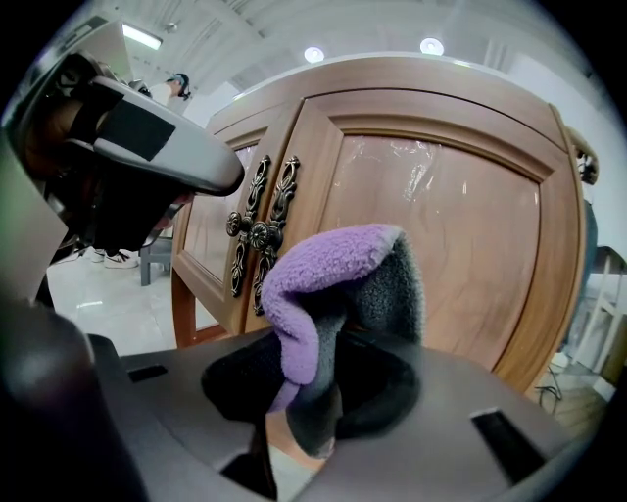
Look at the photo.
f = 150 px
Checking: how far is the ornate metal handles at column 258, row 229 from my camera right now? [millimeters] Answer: It's about 107 millimeters away.
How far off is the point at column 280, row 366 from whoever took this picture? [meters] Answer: I'd estimate 0.072 meters.
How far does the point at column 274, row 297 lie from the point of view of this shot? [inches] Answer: Its depth is about 2.7 inches.
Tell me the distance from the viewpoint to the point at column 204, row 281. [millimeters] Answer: Maybe 181 millimeters.
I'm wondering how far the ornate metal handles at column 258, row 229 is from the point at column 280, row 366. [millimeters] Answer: approx 92 millimeters
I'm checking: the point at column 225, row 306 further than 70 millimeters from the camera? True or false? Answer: True
